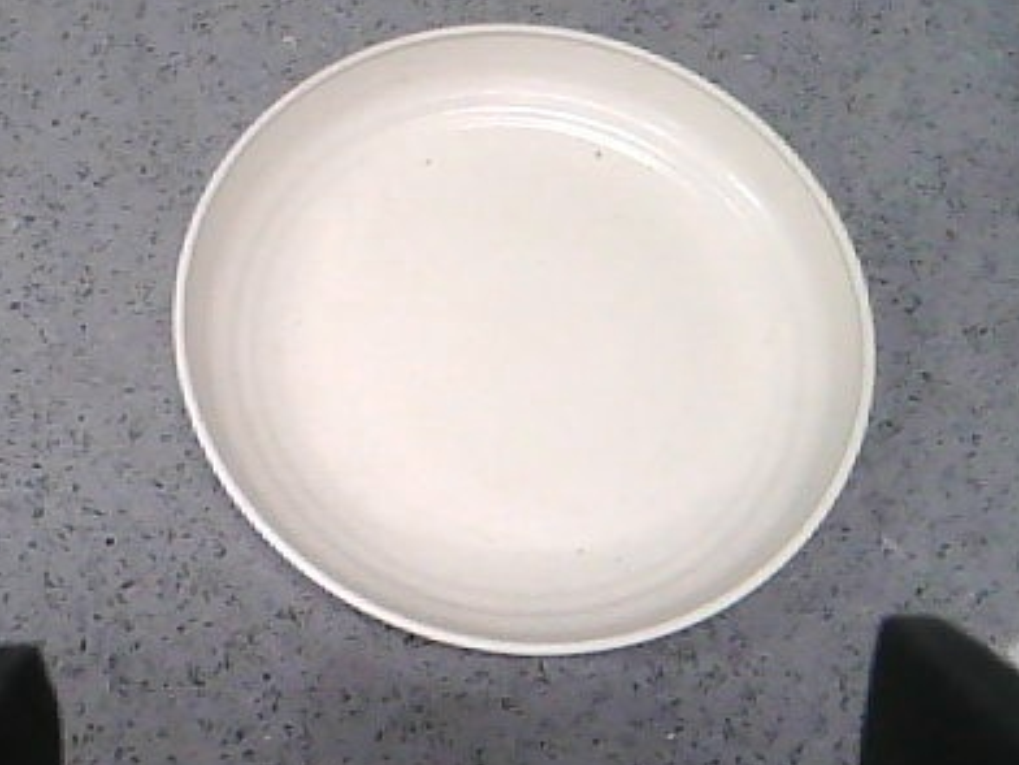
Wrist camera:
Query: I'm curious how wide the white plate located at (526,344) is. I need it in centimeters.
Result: 19.4 centimeters
